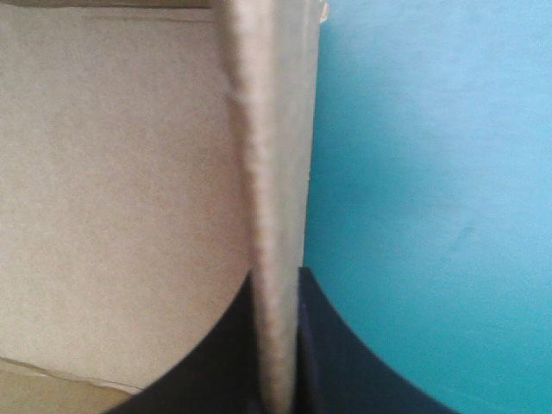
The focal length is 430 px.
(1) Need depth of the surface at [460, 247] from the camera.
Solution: 18.1 cm
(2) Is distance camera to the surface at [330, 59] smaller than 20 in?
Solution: yep
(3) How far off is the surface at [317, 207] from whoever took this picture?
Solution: 18.5 cm
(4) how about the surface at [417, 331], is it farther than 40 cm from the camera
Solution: nope
